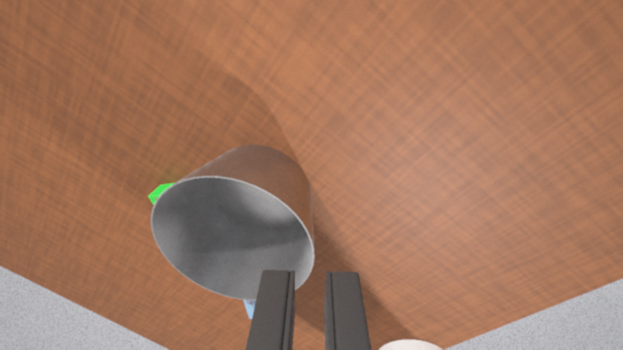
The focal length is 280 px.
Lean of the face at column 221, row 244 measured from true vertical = 10°
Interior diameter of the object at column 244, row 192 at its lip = 115 mm
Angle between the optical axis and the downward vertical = 32°
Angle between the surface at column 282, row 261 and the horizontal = 80°
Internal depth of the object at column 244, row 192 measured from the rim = 69 mm
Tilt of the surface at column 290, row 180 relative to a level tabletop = 80°
